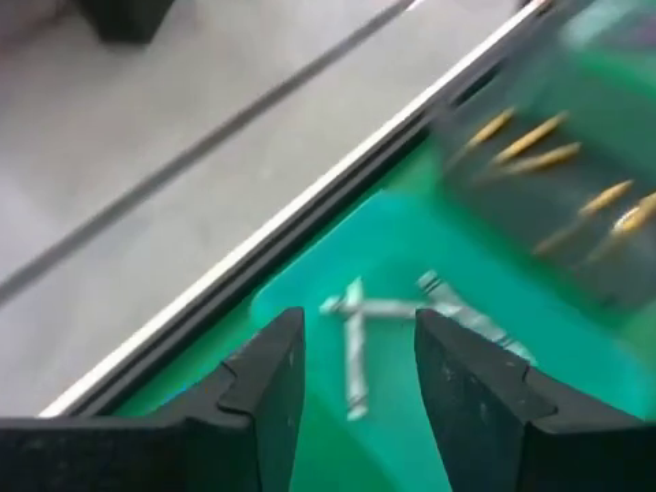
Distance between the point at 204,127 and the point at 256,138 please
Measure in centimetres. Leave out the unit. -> 24
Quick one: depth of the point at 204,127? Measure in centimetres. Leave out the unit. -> 174
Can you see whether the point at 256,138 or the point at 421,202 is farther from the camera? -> point at 256,138
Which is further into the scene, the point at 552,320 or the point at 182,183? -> point at 182,183
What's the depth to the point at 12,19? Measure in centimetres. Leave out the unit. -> 243
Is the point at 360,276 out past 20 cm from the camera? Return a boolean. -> True
